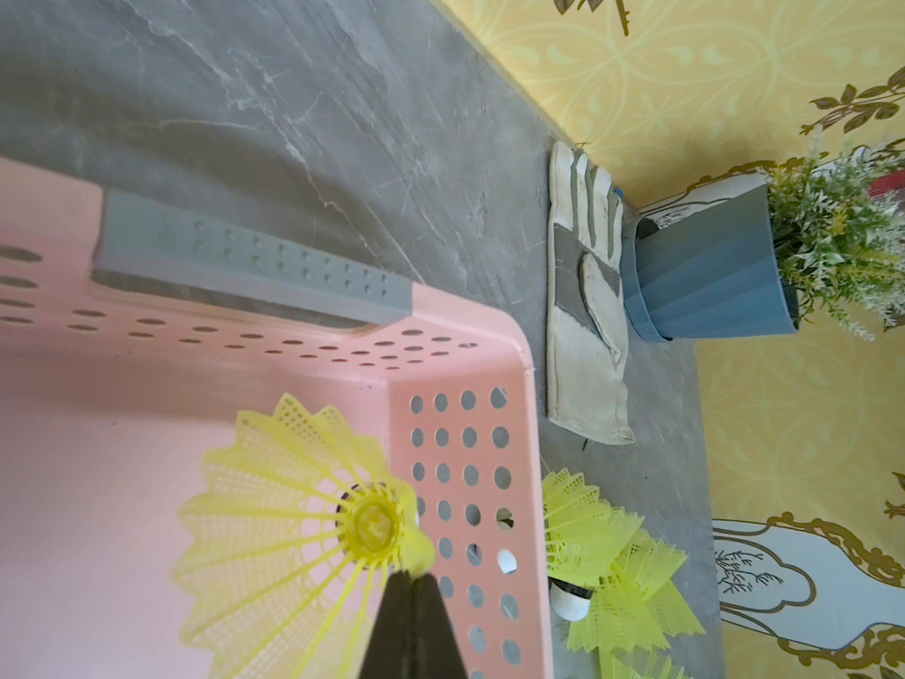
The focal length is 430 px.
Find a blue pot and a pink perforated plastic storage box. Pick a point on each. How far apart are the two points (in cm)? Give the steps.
Blue pot: pixel (702, 279), depth ~ 40.6 cm
Pink perforated plastic storage box: pixel (9, 405), depth ~ 12.7 cm
Difference in the image plane ~ 40.7 cm
Depth difference = 40.6 - 12.7 = 27.9 cm
Straight-line distance = sqrt(difference in the image plane**2 + depth difference**2) = sqrt(40.7**2 + 27.9**2) = 49.3 cm
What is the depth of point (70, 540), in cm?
13.2
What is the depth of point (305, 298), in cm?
11.2
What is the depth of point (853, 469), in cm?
52.1
